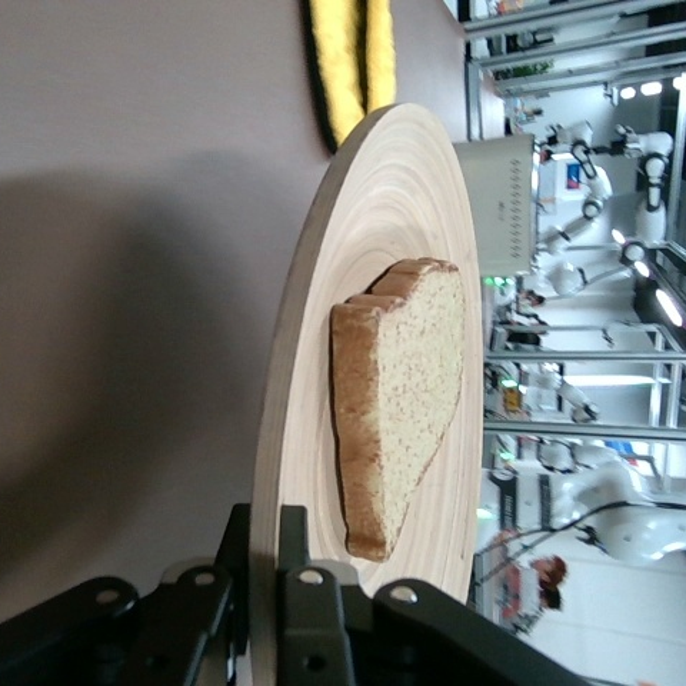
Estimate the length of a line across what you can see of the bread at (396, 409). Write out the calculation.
True span ≈ 12.4 cm
Opposite edges: (396, 263), (396, 543)
Span in the image = 543 - 263 = 280 px
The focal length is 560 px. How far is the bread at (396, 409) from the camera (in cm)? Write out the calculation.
Distance = focal length × true span / span in the image = 560 × 12.4 / 280 = 24.8 cm
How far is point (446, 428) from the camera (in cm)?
30.4
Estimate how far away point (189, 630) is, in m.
0.095
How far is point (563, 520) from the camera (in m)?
1.075
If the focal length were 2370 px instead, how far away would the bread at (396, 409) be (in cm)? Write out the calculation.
Distance = focal length × true span / span in the image = 2370 × 12.4 / 280 = 105.0 cm
